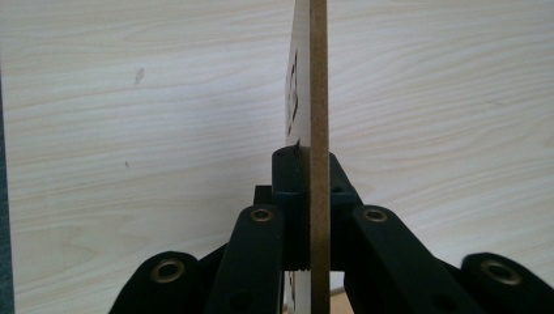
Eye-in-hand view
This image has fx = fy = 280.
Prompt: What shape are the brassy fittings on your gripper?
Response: Round, like rings.

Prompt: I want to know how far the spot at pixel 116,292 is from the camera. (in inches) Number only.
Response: 8.7

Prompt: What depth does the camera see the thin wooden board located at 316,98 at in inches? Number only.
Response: 2.9

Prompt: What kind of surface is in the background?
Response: It is a pale surface with a wood-grain pattern.

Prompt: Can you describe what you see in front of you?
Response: My black gripper is closed around a thin, flat board, which I see edge-on with its brown edge facing me. One face of the board is pale with some dark markings. Behind it is a light surface with a wood-grain pattern and a few small marks.

